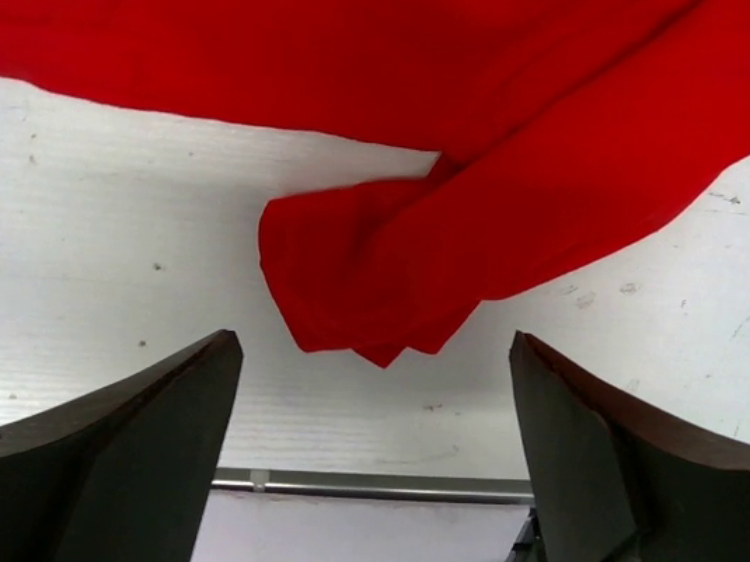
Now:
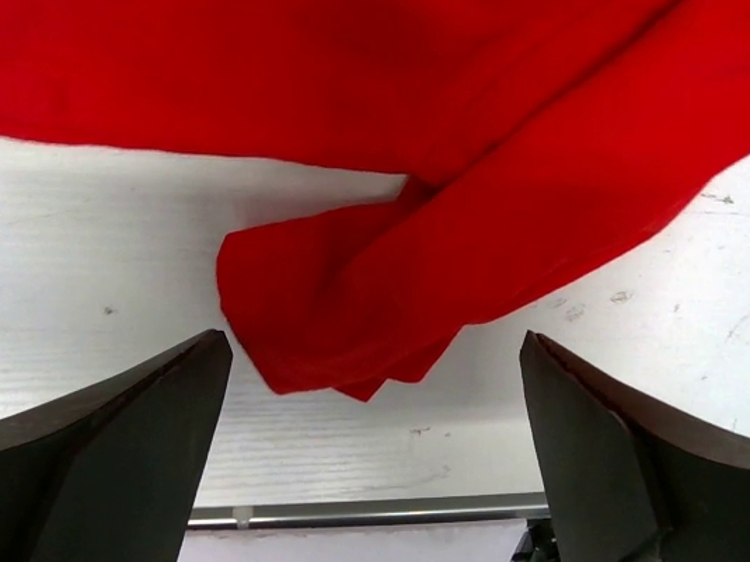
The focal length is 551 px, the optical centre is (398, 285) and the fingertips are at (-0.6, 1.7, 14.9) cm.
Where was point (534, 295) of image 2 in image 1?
[547, 277]
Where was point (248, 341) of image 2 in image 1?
[282, 298]
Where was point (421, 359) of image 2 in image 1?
[439, 330]
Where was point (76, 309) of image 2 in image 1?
[128, 263]
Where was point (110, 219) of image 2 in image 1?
[167, 181]
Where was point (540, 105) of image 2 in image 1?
[559, 97]
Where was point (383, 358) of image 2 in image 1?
[403, 324]
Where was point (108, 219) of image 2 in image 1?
[166, 180]
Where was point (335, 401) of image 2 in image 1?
[356, 367]
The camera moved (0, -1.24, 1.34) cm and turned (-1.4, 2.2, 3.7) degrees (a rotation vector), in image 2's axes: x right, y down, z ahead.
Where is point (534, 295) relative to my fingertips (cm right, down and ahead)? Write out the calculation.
In image 1: (547, 277)
Lens distortion: small
Corrected for the turn = (547, 277) rotated by (1.4, -2.2, -3.7) degrees = (523, 255)
Parallax in y = 255 - 295 = -40 px
Pixels from centre = 255 - 285 = -30 px
Depth = (focal length * move down - pixels from centre * move ahead) / parallax = (551 * (-1.24) - (-30) * 1.34) / (-40) = (-683.24 - (-40.2)) / (-40) = -643.04 / (-40) = 16.1 cm
Right of the camera = (x - centre x) * depth / focal length = (534 - 398) * 16.1 / 551 = 4.0 cm
Down from the camera = (y - centre y) * depth / focal length = (295 - 285) * 16.1 / 551 = 0.3 cm
From the fingertips = (right, down, depth) - fingertips = (4.0, 0.3, 16.1) - (-0.6, 1.7, 14.9) = (4.6, -1.4, 1.2) cm
Between the fingers? no
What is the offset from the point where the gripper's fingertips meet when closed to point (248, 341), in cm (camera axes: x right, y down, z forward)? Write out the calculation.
In image 1: (282, 298)
Lens distortion: small
Corrected for the turn = (282, 298) rotated by (1.4, -2.2, -3.7) degrees = (260, 293)
Parallax in y = 293 - 341 = -48 px
Pixels from centre = 293 - 285 = 8 px
Depth = (focal length * move down - pixels from centre * move ahead) / parallax = (551 * (-1.24) - 8 * 1.34) / (-48) = (-683.24 - 10.72) / (-48) = -693.96 / (-48) = 14.5 cm
Right of the camera = (x - centre x) * depth / focal length = (248 - 398) * 14.5 / 551 = -3.9 cm
Down from the camera = (y - centre y) * depth / focal length = (341 - 285) * 14.5 / 551 = 1.5 cm
From the fingertips = (right, down, depth) - fingertips = (-3.9, 1.5, 14.5) - (-0.6, 1.7, 14.9) = (-3.3, -0.2, -0.4) cm
Between the fingers? maybe
